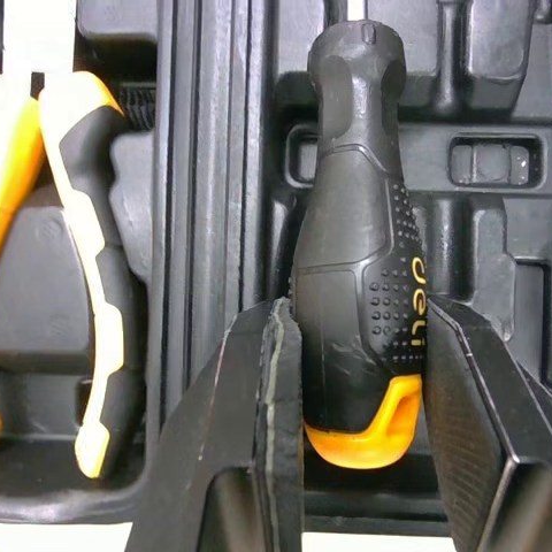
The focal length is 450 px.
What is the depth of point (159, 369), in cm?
10.1
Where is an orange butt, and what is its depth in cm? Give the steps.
Pixel: (374, 441)
Opposite edges: (323, 458), (420, 405)
Span in pixels = √((420 − 323)² + (458 − 405)²) = 111 px
Actual span ≈ 2.0 cm
Distance = focal length × actual span / span in pixels = 450 × 2.0 / 111 = 8.1 cm
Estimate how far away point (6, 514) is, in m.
0.104
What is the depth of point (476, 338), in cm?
7.2
